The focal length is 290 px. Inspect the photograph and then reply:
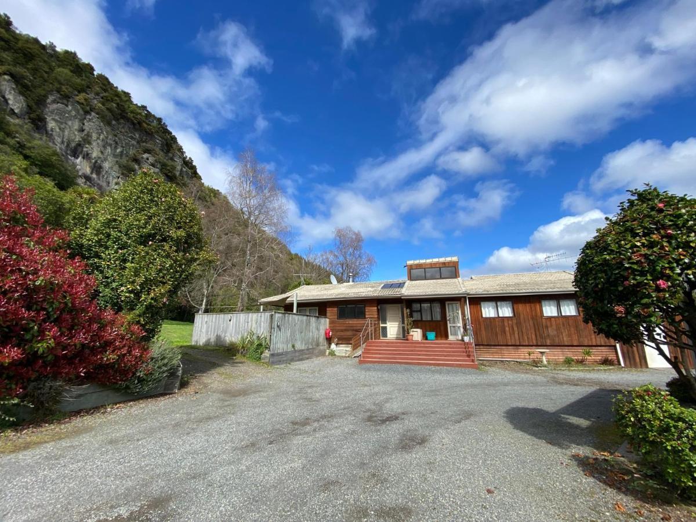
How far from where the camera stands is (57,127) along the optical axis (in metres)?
35.5

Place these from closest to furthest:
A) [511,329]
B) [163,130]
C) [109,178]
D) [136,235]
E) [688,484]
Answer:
[688,484], [136,235], [511,329], [109,178], [163,130]

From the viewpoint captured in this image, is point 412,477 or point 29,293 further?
point 29,293

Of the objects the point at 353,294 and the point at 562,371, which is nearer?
the point at 562,371

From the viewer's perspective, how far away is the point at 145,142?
47.2m

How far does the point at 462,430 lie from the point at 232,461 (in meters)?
3.51

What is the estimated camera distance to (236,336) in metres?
14.0

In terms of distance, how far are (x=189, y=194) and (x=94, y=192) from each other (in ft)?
86.4

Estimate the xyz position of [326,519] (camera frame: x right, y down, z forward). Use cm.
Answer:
(-19, 227, 254)

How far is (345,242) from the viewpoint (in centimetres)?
3588

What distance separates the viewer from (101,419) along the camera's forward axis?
521cm

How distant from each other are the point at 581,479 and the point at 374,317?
41.9 feet

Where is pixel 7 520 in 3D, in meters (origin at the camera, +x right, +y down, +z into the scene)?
(-2.98, 2.27, 2.53)

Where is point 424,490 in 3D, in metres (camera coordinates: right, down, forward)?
(0.80, 2.39, 3.02)

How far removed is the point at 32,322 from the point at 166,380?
127 inches

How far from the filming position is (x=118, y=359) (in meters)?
5.70

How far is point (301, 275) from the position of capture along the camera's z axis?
29297 millimetres

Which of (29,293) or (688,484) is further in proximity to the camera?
(29,293)

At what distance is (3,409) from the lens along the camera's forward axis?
4.46 meters

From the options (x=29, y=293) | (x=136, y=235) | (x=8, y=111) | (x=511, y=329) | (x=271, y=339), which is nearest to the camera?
(x=29, y=293)

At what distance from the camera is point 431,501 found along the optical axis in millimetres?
2824

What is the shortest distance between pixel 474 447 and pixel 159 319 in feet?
23.8

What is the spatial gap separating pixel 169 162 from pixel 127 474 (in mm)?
55458
